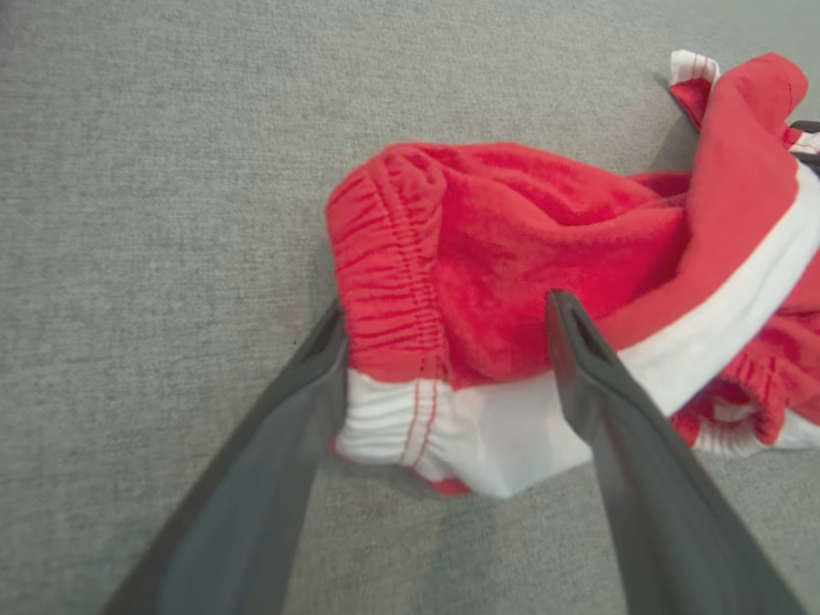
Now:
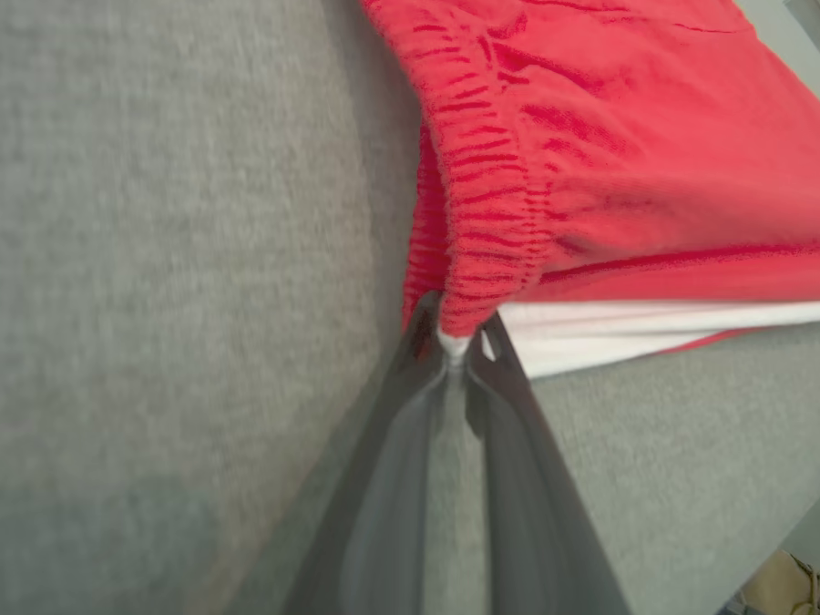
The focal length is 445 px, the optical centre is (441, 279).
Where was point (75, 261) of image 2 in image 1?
[313, 552]
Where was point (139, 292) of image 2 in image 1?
[352, 569]
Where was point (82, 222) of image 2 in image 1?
[316, 520]
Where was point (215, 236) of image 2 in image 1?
[397, 515]
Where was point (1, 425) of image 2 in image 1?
out of view
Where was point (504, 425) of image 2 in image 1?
on the gripper
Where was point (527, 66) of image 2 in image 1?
hidden
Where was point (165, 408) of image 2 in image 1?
out of view
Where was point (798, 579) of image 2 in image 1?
out of view
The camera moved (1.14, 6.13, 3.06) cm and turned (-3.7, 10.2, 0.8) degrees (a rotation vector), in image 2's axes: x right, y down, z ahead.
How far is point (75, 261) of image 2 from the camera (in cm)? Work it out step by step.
In image 1: (313, 552)
Lens distortion: too large to triangulate
Depth by eye ≈ 7.0 cm
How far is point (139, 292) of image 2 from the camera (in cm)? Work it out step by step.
In image 1: (352, 569)
Lens distortion: small
Corrected for the turn = (352, 569) rotated by (3.7, -10.2, -0.8) degrees = (275, 545)
Shift in y = 545 - 292 = 253 px
Pixels from centre = 545 - 279 = 266 px
Depth = (focal length * move down - pixels from centre * move ahead) / shift = (445 * 6.13 - 266 * 3.06) / 253 = (2727.85 - 813.96) / 253 = 1913.89 / 253 = 7.6 cm
